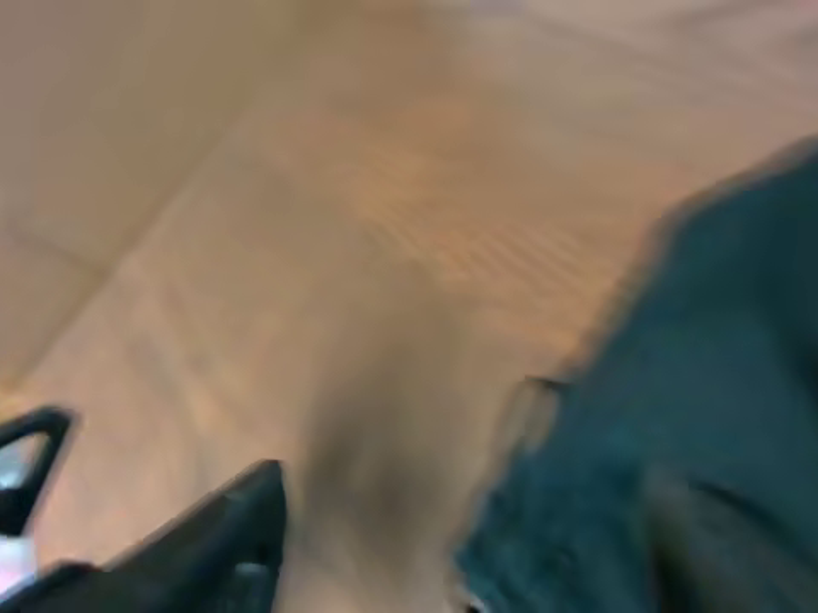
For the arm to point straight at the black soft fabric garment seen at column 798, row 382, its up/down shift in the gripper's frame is 2 inches down.
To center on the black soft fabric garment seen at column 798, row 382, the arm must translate right.
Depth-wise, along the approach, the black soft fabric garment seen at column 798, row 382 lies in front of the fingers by 5 inches.
